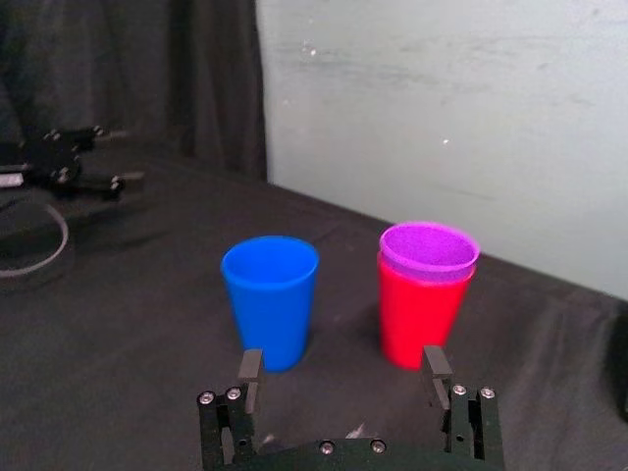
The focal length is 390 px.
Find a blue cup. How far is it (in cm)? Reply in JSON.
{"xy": [269, 272], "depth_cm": 29.6}
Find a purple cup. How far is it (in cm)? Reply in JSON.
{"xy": [433, 252], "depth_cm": 29.1}
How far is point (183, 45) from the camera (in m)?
0.82
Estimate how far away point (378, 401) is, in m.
0.26
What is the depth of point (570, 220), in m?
0.62
